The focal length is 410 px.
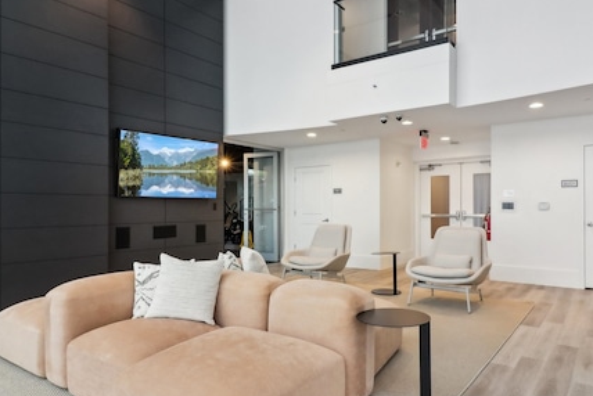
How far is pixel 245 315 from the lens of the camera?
267 centimetres

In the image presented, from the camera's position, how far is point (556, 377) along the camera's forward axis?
2625 millimetres

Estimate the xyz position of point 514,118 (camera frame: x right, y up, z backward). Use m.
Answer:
(3.19, 1.15, -5.82)

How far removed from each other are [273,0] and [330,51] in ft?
4.95

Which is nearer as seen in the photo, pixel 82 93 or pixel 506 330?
pixel 506 330

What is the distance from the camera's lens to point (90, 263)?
5.39 metres

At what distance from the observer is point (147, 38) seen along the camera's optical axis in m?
6.36

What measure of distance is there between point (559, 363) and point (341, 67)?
4.62 metres

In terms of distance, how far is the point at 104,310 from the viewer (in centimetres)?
276

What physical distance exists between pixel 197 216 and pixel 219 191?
25.4 inches

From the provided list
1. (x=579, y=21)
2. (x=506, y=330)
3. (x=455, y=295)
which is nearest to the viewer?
(x=506, y=330)

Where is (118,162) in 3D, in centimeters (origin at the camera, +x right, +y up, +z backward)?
(-242, 47, -585)

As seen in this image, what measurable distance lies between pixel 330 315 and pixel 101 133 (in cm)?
452

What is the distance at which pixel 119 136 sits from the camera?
5.88m

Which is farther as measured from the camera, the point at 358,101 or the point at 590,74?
the point at 358,101

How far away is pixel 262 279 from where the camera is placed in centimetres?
276

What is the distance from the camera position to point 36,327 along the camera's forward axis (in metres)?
2.82

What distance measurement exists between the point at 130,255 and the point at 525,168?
597 cm

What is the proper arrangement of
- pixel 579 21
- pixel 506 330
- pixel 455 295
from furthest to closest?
1. pixel 455 295
2. pixel 579 21
3. pixel 506 330

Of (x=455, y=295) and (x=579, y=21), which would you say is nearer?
(x=579, y=21)

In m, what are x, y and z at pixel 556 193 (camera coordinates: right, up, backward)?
(3.78, 0.07, -5.70)

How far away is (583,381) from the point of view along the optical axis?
8.36 feet

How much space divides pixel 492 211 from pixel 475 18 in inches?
113
